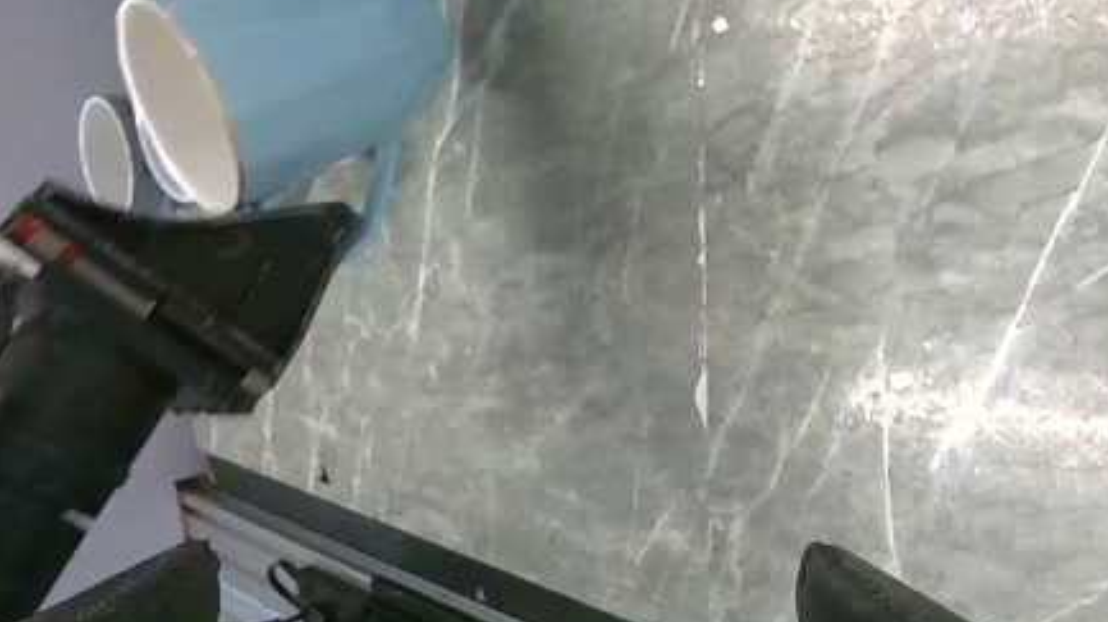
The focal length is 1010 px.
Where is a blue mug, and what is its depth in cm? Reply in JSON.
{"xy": [277, 70], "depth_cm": 35.2}
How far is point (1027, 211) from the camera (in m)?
0.299
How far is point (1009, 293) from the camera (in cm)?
30.9
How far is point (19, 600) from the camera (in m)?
0.316
